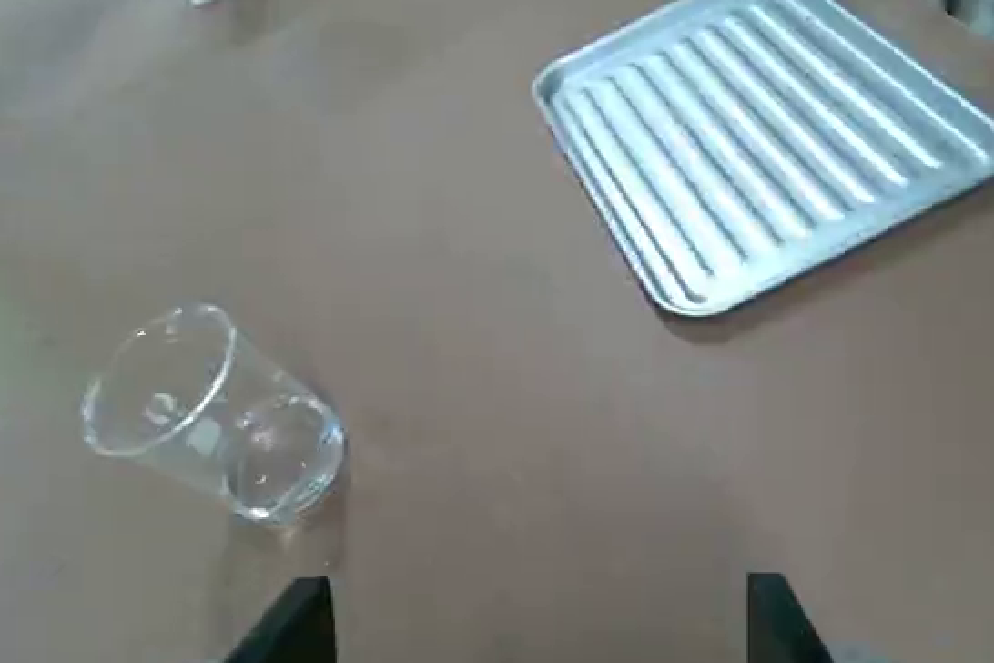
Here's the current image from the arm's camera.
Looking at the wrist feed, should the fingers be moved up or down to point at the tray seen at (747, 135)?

up

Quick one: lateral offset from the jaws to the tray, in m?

0.103 to the right

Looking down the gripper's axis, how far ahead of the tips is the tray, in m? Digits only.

0.277

